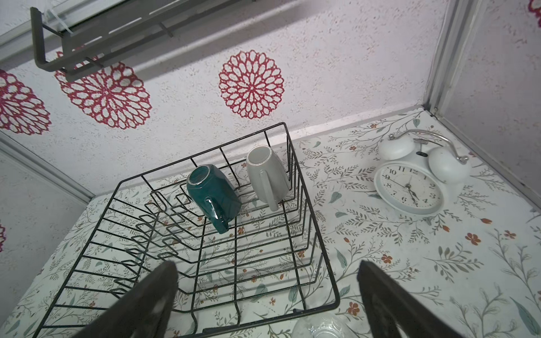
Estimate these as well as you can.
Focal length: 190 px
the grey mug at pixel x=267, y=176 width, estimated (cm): 7.2
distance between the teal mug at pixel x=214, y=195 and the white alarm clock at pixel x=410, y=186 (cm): 34.7
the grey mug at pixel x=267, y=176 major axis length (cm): 11.9
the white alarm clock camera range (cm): 30.6
